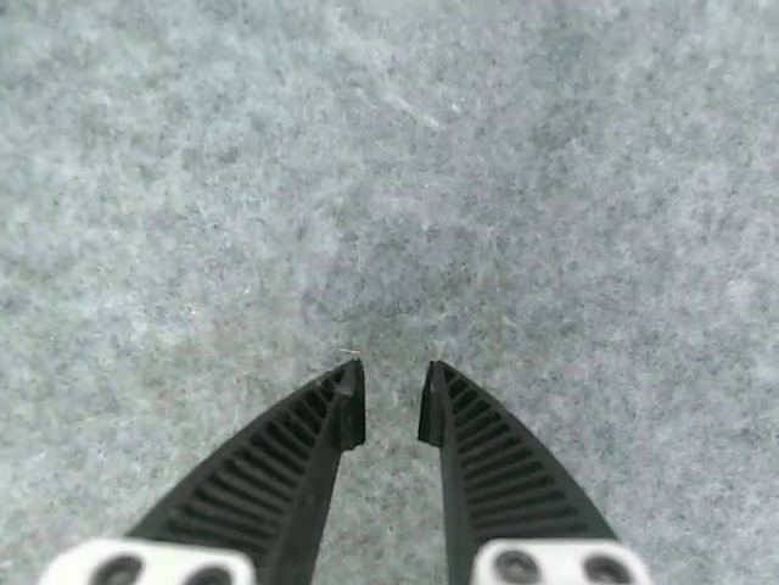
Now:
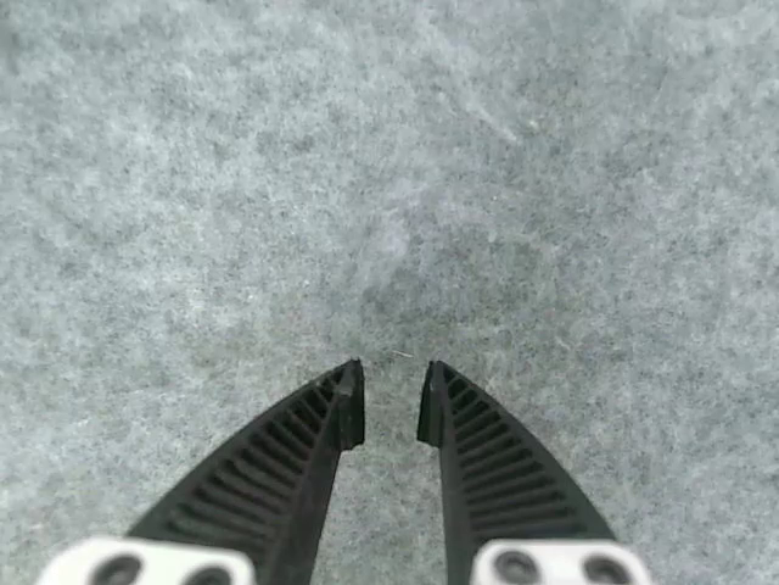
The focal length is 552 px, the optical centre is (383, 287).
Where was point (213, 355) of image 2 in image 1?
[162, 374]
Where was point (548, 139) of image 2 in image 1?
[471, 121]
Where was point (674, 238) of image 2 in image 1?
[612, 203]
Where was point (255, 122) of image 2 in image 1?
[178, 140]
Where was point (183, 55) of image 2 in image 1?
[99, 83]
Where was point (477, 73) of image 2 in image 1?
[393, 64]
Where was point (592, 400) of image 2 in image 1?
[547, 375]
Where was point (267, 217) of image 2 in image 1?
[200, 232]
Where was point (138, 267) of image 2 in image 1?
[78, 296]
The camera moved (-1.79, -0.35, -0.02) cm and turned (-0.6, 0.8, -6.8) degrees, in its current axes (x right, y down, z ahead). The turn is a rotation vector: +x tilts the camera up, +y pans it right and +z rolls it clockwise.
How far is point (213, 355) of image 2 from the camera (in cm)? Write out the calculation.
Match in image 1: (162, 374)
Lens distortion: small
Corrected for the turn = (162, 374) rotated by (0.6, -0.8, 6.8) degrees = (145, 341)
Shift in x = 145 - 213 = -68 px
Pixels from centre = 145 - 383 = -238 px
Depth = (focal length * move right - pixels from centre * move ahead) / shift = (552 * (-1.79) - (-238) * (-0.02)) / (-68) = (-988.08 - 4.76) / (-68) = -992.84 / (-68) = 14.6 cm
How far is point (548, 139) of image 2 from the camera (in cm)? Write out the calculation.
Match in image 1: (471, 121)
Lens distortion: small
Corrected for the turn = (471, 121) rotated by (0.6, -0.8, 6.8) degrees = (483, 126)
Shift in x = 483 - 548 = -65 px
Pixels from centre = 483 - 383 = 100 px
Depth = (focal length * move right - pixels from centre * move ahead) / shift = (552 * (-1.79) - 100 * (-0.02)) / (-65) = (-988.08 - (-2)) / (-65) = -986.08 / (-65) = 15.2 cm
